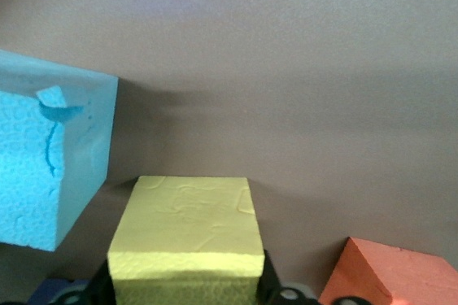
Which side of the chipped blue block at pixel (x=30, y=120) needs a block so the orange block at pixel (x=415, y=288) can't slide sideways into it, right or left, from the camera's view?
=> right
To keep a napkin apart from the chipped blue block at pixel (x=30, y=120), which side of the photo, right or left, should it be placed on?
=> right
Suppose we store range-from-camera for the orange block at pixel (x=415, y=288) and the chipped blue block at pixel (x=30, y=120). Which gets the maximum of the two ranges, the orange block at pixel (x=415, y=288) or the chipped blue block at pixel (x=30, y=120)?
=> the orange block
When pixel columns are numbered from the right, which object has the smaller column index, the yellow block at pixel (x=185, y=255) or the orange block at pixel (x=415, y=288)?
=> the orange block
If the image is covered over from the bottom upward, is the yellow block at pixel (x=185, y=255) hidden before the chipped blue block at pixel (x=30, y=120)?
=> yes
